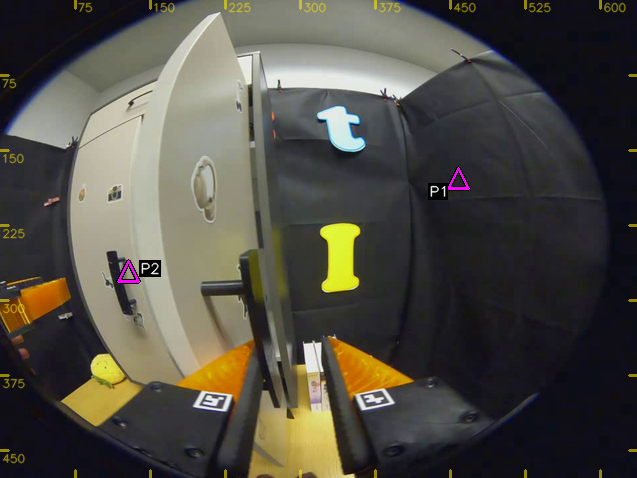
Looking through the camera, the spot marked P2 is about 9.8cm away.
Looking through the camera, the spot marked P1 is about 21.2cm away.
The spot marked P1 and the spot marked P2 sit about 33.9cm from each other.
